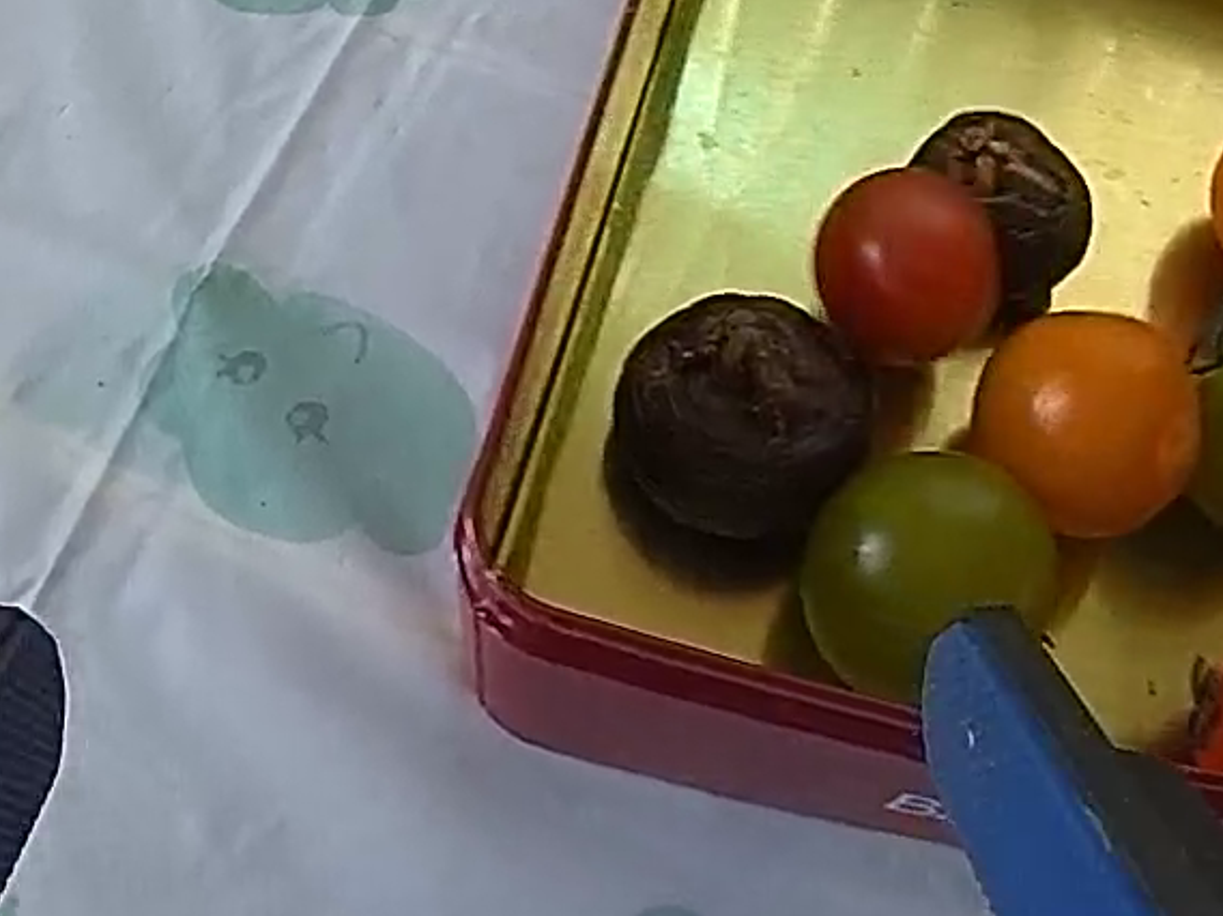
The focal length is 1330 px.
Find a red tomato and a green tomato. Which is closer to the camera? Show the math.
Red tomato: pixel (901, 250), depth ≈ 19.5 cm
Green tomato: pixel (925, 540), depth ≈ 17.0 cm
Compare the depths: 17.0 < 19.5
Closer to the camera: green tomato
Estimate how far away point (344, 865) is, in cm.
17.5
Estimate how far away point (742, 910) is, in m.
0.170
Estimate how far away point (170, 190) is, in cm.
24.4
